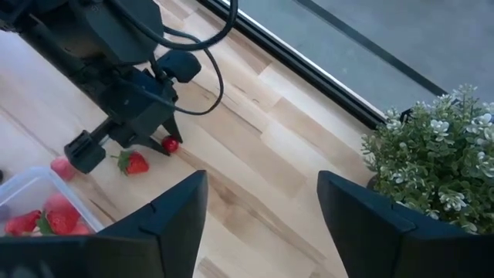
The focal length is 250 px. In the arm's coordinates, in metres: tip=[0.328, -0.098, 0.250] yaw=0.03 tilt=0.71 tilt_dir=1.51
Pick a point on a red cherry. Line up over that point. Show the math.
Red cherry: pixel (170, 144)
Going straight down, the gripper lands at: (238, 214)
Gap right in the image ~ -0.100 m
Gap up in the image ~ 0.096 m
Image right, in the arm's axes = (cos(yaw), sin(yaw)) = (cos(0.03), sin(0.03)) = (1.000, 0.030)
Image up, in the arm's axes = (-sin(yaw), cos(yaw)) = (-0.030, 1.000)
Move = gap right * image right + gap up * image up = -0.100 * (1.000, 0.030) + 0.096 * (-0.030, 1.000) = (-0.103, 0.093) m
Target = tip + move = (0.328, -0.098) + (-0.103, 0.093) = (0.225, -0.005) m
Distance to move = sqrt((-0.103)**2 + 0.093**2) = 0.139 m
Lined up before the move (within 0.02 m)? 0.139 >= 0.02, so no
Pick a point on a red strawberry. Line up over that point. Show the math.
Red strawberry: pixel (21, 225)
Going straight down, the gripper lands at: (238, 214)
Gap right in the image ~ -0.256 m
Gap up in the image ~ -0.017 m
Image right, in the arm's axes = (cos(yaw), sin(yaw)) = (cos(0.03), sin(0.03)) = (1.000, 0.030)
Image up, in the arm's axes = (-sin(yaw), cos(yaw)) = (-0.030, 1.000)
Move = gap right * image right + gap up * image up = -0.256 * (1.000, 0.030) + (-0.017) * (-0.030, 1.000) = (-0.255, -0.025) m
Target = tip + move = (0.328, -0.098) + (-0.255, -0.025) = (0.073, -0.123) m
Distance to move = sqrt((-0.255)**2 + (-0.025)**2) = 0.256 m
Lined up before the move (within 0.02 m)? 0.256 >= 0.02, so no
